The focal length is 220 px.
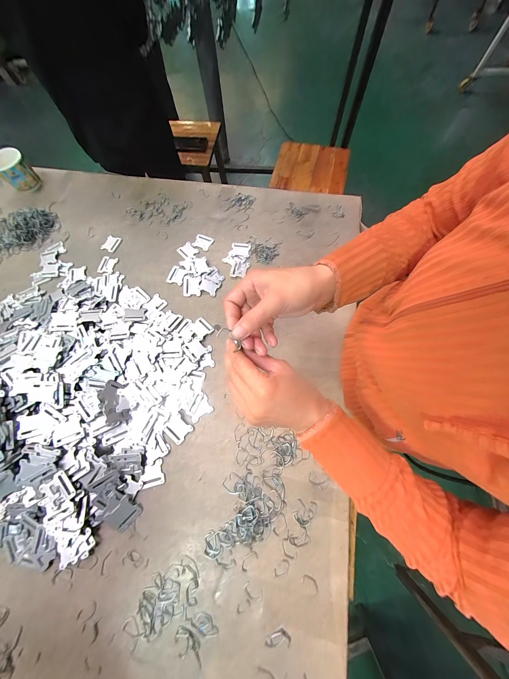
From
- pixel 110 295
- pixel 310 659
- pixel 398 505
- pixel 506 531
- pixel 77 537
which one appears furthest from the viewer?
pixel 110 295

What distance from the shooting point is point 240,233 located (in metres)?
0.62

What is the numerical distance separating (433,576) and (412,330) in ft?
0.73

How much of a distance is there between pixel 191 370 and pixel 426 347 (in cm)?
41.6

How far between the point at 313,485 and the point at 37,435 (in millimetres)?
539

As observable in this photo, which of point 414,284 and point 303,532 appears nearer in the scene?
point 414,284

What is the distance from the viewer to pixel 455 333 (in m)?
0.17

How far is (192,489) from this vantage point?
1.387 feet

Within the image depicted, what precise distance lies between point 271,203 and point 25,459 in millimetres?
830

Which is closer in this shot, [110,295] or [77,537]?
[77,537]

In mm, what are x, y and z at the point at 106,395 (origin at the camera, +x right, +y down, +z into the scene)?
(-303, 115, 451)

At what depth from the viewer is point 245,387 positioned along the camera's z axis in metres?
0.22

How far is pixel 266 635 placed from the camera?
35.0 centimetres

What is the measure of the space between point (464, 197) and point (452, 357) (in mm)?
180

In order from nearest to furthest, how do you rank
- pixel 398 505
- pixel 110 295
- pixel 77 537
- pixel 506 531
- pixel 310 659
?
1. pixel 506 531
2. pixel 398 505
3. pixel 310 659
4. pixel 77 537
5. pixel 110 295

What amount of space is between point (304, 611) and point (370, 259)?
54.6cm

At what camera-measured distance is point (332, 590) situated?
1.190ft

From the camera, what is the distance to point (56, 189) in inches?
27.80

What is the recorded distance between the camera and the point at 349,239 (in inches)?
23.72

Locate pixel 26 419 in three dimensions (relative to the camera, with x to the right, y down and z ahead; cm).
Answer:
(-44.6, 15.7, 43.1)

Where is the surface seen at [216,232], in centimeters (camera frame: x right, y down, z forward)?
(-10.6, -30.2, 62.3)

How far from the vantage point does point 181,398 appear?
466 millimetres
